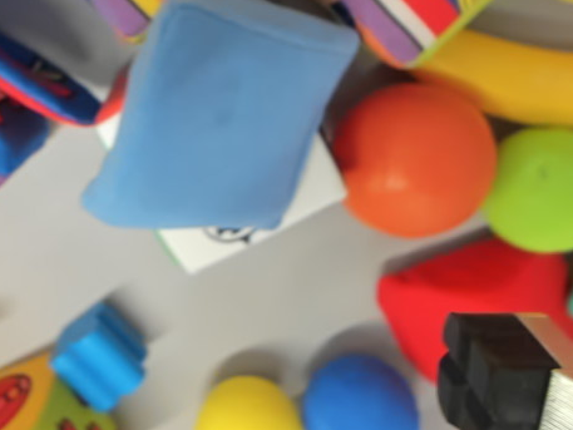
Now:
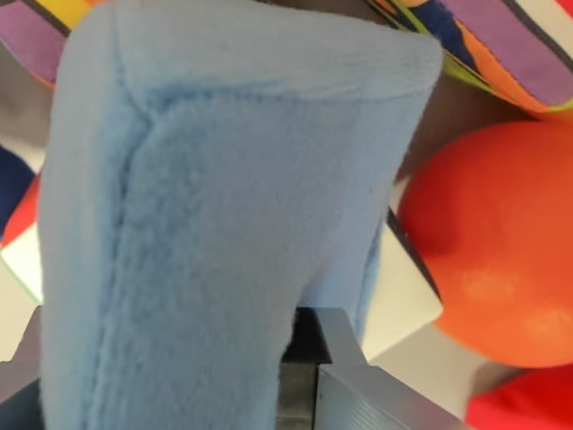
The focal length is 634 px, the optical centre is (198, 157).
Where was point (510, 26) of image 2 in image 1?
[381, 17]
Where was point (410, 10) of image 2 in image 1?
[331, 6]
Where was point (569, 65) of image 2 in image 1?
[414, 41]
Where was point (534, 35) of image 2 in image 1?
[394, 23]
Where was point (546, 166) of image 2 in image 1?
[415, 106]
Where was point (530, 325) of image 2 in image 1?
[400, 201]
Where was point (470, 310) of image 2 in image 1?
[366, 193]
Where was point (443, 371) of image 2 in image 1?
[363, 260]
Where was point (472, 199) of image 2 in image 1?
[371, 126]
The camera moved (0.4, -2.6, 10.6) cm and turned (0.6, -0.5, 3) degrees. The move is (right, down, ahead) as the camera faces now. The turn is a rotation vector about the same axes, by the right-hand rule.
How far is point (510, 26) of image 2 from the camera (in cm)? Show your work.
In image 1: (381, 17)
Lens distortion: small
Without the rotation = (381, 17) rotated by (-0.6, 0.5, -3) degrees = (379, 14)
Disparity in x = 379 − 510 = -131 px
Pixels from centre = 379 − 198 = 181 px
Depth = (focal length × move right − pixels from centre × move ahead) / disparity = (634 × 0.4 − 181 × 10.6) / (-131) = (253.6 − 1918.6) / (-131) = -1665 / (-131) = 12.7 cm
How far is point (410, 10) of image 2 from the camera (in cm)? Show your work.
In image 1: (331, 6)
Lens distortion: small
Without the rotation = (331, 6) rotated by (-0.6, 0.5, -3) degrees = (329, 6)
Disparity in x = 329 − 410 = -81 px
Pixels from centre = 329 − 198 = 131 px
Depth = (focal length × move right − pixels from centre × move ahead) / disparity = (634 × 0.4 − 131 × 10.6) / (-81) = (253.6 − 1388.6) / (-81) = -1135 / (-81) = 14.0 cm
